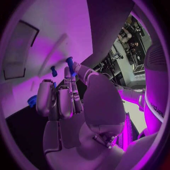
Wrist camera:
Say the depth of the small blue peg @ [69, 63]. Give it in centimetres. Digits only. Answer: 11.9
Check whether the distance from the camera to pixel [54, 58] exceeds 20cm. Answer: No.
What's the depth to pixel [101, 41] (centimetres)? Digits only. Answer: 15.5
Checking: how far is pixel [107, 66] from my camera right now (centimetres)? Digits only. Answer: 54.4
